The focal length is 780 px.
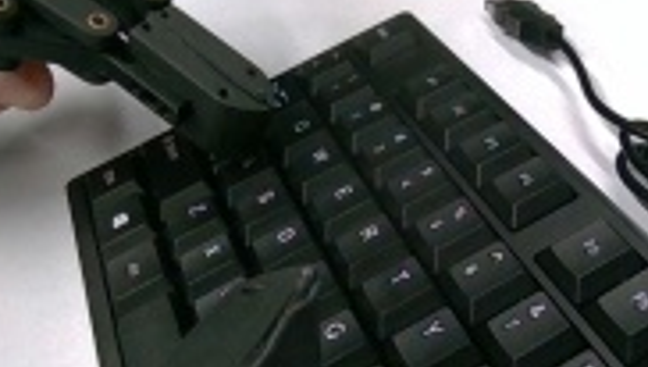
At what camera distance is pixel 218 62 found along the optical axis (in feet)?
0.764

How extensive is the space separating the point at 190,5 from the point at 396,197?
20.9 centimetres

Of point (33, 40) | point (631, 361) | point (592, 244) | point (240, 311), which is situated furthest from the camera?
point (33, 40)

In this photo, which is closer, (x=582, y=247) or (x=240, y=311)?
(x=240, y=311)

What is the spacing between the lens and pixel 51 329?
0.788 ft

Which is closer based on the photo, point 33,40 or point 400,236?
point 400,236

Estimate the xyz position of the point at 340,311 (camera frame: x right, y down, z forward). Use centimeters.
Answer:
(0.4, 3.0, 18.0)

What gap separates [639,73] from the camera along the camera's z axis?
0.792 ft

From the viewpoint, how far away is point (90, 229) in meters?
0.247

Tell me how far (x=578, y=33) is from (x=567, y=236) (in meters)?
0.122

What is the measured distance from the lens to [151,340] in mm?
198

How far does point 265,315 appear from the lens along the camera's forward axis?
0.086 meters

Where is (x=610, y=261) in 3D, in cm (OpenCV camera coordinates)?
(6.2, 1.7, 16.1)

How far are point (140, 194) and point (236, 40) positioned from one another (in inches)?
4.37

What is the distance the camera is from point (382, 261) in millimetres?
188

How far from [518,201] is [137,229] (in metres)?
0.111

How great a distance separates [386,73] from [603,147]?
0.073m

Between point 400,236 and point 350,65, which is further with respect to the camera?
point 350,65

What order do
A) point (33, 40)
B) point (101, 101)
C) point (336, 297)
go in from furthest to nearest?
point (101, 101) → point (33, 40) → point (336, 297)

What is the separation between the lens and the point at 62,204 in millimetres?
286

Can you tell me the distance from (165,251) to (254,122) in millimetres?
44

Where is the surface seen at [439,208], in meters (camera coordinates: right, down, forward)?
(0.029, 0.006, 0.193)

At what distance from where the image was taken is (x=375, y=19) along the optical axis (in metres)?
0.316
